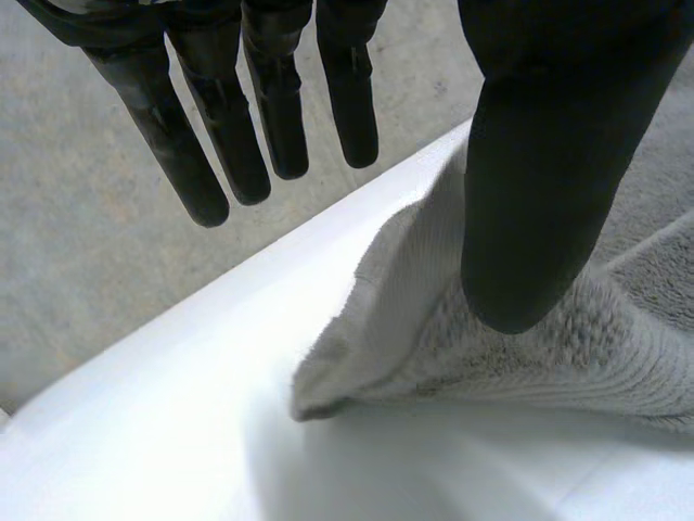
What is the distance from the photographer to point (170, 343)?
47.8 cm

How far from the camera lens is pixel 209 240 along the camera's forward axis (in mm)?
605

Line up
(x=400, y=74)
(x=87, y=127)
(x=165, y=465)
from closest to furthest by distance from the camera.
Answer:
(x=165, y=465) → (x=87, y=127) → (x=400, y=74)

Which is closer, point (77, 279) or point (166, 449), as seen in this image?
point (166, 449)

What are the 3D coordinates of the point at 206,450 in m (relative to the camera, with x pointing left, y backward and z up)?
(0.095, -0.283, -0.125)

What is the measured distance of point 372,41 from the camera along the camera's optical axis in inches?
25.32

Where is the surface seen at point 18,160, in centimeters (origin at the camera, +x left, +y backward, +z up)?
(39.2, -50.3, 12.4)

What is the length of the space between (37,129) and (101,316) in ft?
0.797

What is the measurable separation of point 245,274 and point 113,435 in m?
0.258

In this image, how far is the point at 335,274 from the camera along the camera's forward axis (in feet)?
1.386

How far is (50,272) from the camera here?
53.7cm

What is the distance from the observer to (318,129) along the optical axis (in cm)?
63.7

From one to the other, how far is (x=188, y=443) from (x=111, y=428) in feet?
0.395

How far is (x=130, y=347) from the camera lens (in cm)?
53.2

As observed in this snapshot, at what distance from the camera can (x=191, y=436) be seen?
30.5cm

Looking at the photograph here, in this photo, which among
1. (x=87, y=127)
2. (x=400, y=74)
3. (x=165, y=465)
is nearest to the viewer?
(x=165, y=465)

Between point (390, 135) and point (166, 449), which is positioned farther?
point (390, 135)

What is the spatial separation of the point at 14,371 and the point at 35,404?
0.185 feet

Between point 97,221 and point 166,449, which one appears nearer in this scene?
point 166,449

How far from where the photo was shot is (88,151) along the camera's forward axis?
52.8 centimetres

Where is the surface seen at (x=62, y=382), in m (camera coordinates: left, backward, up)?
(0.368, -0.544, -0.153)

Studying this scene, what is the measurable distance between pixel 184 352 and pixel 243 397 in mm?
152

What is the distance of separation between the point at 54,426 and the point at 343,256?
0.345m
